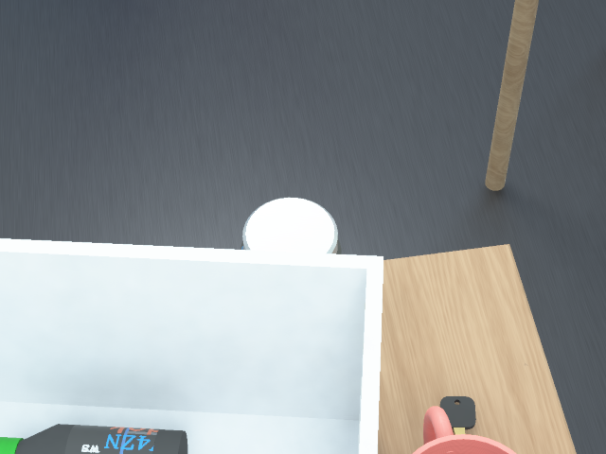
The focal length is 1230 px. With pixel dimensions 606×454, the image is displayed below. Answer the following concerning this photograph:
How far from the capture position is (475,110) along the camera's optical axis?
72.38 inches

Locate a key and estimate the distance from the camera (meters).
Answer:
(459,412), 0.792 meters

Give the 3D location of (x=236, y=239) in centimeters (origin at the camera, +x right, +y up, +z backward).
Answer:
(-9.2, -1.8, -169.5)

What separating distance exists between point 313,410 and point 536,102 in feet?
3.802

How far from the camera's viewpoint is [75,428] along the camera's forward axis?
738mm

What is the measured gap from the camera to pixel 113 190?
5.745 feet

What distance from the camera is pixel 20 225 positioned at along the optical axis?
67.48 inches

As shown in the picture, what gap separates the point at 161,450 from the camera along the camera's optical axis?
72.3cm

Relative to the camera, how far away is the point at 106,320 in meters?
0.715

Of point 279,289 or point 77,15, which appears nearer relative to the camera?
point 279,289

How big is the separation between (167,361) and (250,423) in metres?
0.078

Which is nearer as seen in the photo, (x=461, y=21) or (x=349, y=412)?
(x=349, y=412)

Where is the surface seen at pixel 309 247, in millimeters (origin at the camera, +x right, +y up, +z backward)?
(4, -12, -719)

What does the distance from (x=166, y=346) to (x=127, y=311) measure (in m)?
0.041

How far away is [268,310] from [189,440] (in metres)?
0.134

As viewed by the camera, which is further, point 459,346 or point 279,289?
point 459,346

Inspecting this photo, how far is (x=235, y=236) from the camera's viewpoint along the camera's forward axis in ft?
5.570

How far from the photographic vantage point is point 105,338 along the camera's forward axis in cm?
73.0
